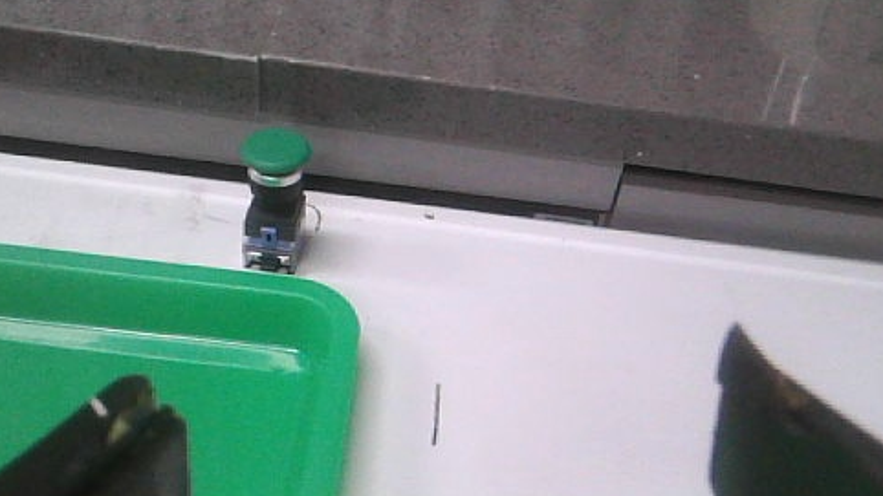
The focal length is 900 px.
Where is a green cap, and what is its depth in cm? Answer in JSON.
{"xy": [273, 152], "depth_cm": 48.1}
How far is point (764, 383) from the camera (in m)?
0.103
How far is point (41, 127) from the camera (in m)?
0.573
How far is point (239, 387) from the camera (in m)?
0.443
